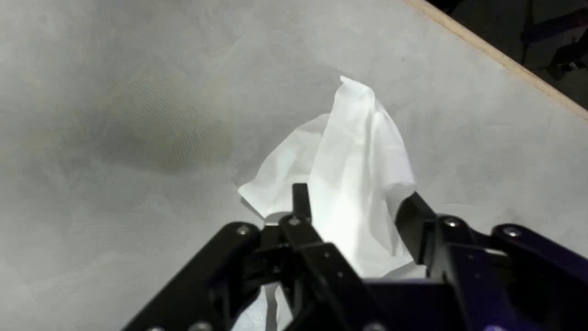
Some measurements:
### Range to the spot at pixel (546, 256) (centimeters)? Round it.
11 cm

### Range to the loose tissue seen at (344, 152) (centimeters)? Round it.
19 cm

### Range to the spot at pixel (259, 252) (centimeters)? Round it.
11 cm

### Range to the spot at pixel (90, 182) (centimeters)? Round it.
16 cm

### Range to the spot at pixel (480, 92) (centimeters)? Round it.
25 cm

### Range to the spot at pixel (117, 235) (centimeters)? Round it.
17 cm

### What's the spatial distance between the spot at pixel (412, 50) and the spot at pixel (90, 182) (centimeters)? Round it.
20 cm

